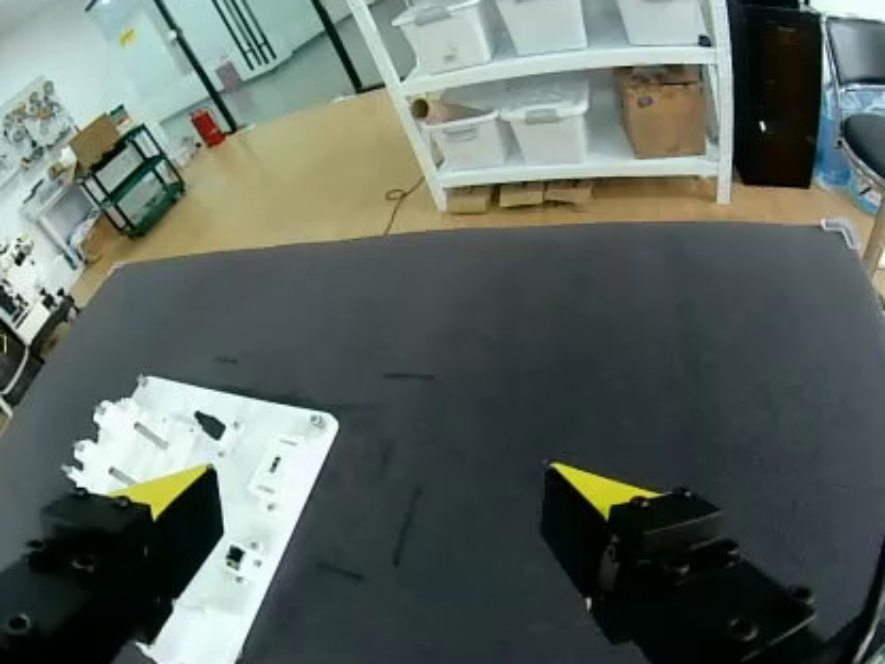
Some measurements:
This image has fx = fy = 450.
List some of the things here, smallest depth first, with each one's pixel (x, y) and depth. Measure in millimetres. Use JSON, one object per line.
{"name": "white metal shelf", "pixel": [605, 52], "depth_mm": 1029}
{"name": "brown cardboard box", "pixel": [662, 107], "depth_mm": 1111}
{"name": "white storage bin", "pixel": [547, 122], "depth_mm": 1287}
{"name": "white metal shelf", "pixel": [611, 156], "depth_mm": 1318}
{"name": "brown cardboard box", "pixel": [571, 192], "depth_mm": 1448}
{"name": "white storage bin", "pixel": [464, 143], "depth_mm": 1474}
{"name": "brown cardboard box", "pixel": [464, 201], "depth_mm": 1652}
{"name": "brown cardboard box", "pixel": [101, 135], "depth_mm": 2758}
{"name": "red fire extinguisher", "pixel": [211, 135], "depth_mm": 3505}

